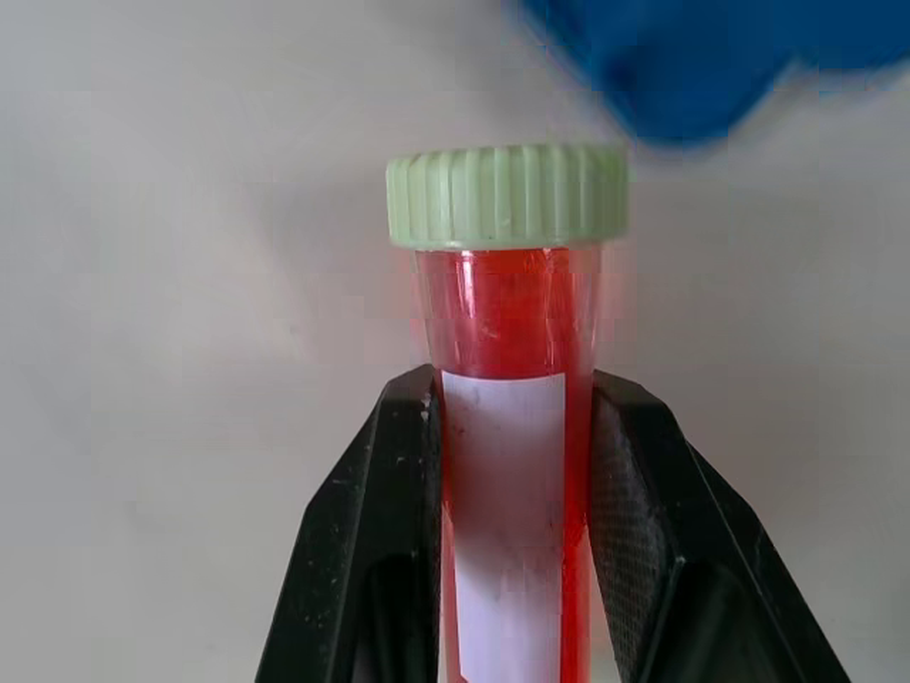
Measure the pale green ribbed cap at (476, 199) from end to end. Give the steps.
True size ≈ 3.5 cm
Endpoints: (389, 204), (626, 191)
Size in pixels = √((626 - 389)² + (204 - 191)²) = 237 px
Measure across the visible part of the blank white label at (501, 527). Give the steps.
True size ≈ 1.7 cm
Endpoints: (454, 527), (562, 529)
Size in pixels = √((562 - 454)² + (529 - 527)²) = 108 px
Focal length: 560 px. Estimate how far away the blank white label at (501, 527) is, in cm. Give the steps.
Depth = focal length · true size / size in pixels = 560 · 1.7 / 108 = 8.8 cm
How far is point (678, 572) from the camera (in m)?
0.060
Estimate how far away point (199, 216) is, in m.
0.114
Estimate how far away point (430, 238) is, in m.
0.078
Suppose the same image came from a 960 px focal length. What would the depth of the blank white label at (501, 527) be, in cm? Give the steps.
Depth = focal length · true size / size in pixels = 960 · 1.7 / 108 = 15.1 cm
